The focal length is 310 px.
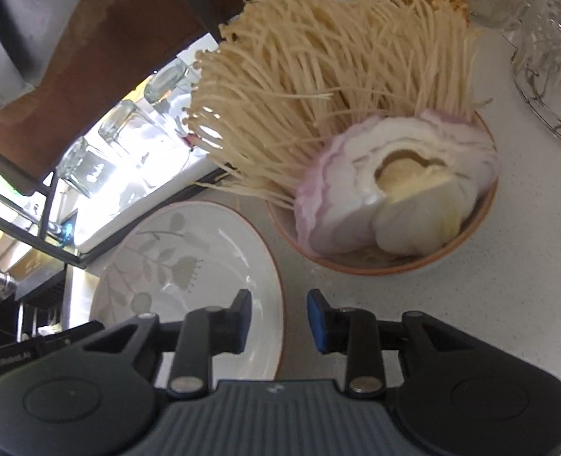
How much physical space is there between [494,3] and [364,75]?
0.269m

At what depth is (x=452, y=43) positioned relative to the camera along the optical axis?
4.60 inches

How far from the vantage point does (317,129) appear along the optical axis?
0.434ft

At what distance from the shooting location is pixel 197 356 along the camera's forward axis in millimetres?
67

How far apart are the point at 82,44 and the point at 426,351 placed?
1.007 feet

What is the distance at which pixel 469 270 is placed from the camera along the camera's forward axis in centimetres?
15.9

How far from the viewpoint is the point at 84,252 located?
309 mm

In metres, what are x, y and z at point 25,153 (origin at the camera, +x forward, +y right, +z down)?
(0.252, -0.295, -0.085)

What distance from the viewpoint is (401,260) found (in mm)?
120

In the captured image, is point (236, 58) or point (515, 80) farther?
point (515, 80)

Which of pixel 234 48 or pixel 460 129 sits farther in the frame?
pixel 234 48

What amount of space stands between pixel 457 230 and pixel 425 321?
4.9 cm

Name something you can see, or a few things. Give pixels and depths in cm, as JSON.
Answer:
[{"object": "bowl", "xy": [449, 244], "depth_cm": 11.0}]

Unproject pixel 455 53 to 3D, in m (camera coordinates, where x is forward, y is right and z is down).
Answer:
(0.116, 0.088, -0.087)

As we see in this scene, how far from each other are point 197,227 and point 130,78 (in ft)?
0.564

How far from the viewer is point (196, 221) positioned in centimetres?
19.5

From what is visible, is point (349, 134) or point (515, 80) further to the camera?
point (515, 80)

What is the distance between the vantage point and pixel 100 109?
25.3 centimetres
